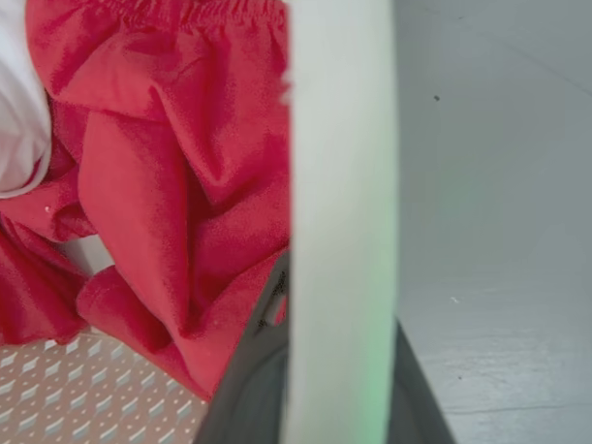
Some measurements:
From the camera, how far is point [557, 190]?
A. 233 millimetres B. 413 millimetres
A
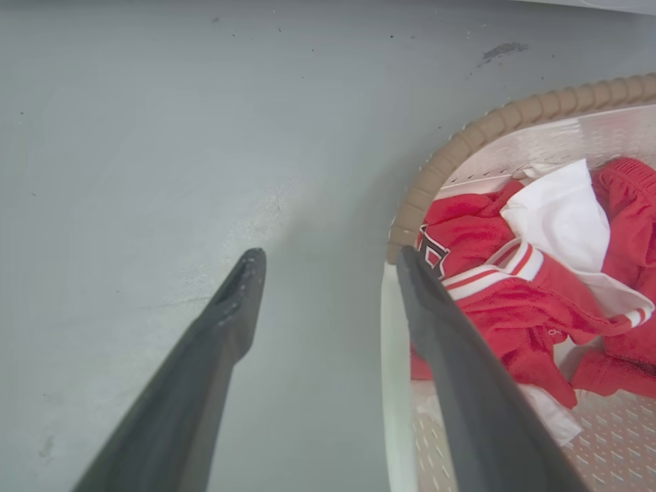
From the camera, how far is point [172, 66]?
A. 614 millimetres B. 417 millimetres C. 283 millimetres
C
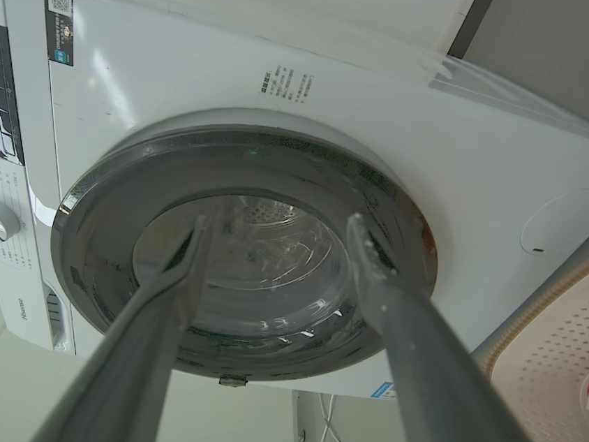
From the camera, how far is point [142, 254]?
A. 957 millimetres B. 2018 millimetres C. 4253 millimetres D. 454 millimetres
D
